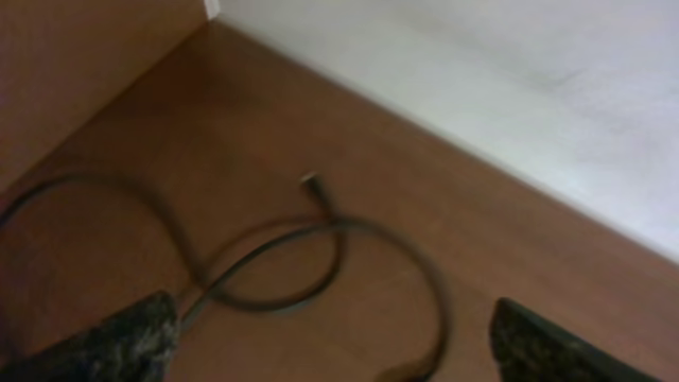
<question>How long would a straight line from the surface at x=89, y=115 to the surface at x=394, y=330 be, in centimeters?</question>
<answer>Somewhere around 39.5 cm.</answer>
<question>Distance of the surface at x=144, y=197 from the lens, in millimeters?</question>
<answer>That's 350 mm.</answer>
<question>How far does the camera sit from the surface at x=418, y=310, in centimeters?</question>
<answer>The surface at x=418, y=310 sits about 33.2 cm away.</answer>
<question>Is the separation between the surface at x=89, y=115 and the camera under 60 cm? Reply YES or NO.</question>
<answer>YES</answer>
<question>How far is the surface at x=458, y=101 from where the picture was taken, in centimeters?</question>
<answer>The camera is 36.4 cm from the surface at x=458, y=101.</answer>
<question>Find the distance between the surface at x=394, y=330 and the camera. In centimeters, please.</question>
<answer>32.2 cm, roughly.</answer>
